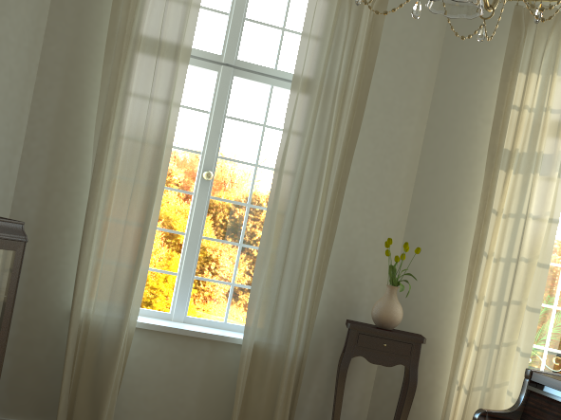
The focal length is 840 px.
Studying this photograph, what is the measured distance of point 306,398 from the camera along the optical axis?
19.2ft

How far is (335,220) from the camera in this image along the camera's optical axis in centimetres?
571

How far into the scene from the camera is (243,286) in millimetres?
6039

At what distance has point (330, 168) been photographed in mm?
5682

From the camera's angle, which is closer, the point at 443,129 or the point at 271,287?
the point at 271,287

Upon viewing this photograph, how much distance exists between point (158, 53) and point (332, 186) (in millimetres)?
1442

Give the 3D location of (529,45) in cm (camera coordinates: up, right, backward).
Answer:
(107, 162, -564)

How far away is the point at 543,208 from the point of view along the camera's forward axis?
5504mm

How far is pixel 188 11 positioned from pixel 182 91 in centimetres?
49

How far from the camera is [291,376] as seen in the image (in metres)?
5.60

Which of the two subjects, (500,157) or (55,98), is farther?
(500,157)

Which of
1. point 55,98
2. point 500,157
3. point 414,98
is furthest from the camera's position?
point 414,98

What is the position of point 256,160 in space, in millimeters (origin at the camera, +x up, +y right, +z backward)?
(351, -171, -6046)

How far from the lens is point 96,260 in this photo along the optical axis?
17.3 ft

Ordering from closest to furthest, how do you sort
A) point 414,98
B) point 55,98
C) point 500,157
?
point 55,98 → point 500,157 → point 414,98

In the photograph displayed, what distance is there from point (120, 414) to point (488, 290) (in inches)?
101

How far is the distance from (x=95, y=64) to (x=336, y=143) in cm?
166

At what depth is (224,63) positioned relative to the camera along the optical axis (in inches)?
236

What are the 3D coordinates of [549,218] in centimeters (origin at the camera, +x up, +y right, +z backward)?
(-6, 171, -545)

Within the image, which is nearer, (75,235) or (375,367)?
(75,235)

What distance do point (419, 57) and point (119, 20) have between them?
2135mm

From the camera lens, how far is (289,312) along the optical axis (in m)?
5.62

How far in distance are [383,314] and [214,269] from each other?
4.11 feet
